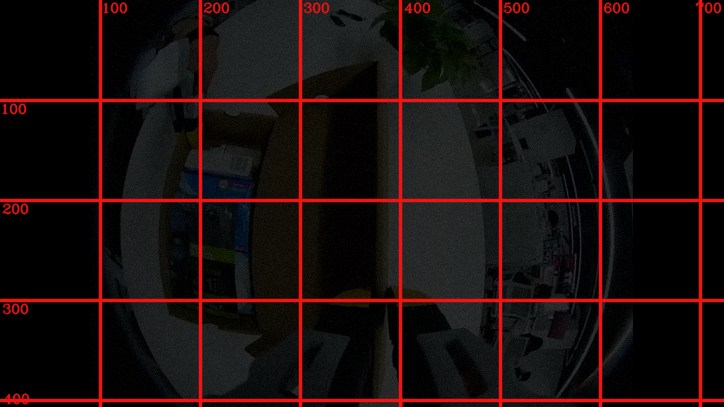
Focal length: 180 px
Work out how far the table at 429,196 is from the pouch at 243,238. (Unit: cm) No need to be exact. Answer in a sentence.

They're about 45 centimeters apart.

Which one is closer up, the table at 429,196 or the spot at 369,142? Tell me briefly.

Closer: the spot at 369,142

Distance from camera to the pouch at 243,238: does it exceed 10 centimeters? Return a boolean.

true

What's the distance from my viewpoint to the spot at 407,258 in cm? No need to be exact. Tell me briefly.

40 centimeters from the camera.

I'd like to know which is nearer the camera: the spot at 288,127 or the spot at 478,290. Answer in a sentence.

The spot at 288,127 is closer to the camera.

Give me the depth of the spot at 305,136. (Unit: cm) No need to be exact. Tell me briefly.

19 centimeters from the camera.

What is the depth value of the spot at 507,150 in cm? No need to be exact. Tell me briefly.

About 291 centimeters.

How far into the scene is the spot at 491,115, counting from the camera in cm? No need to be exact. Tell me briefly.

357 centimeters, roughly.

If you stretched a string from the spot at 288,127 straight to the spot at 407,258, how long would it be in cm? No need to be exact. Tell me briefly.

roughly 36 centimeters

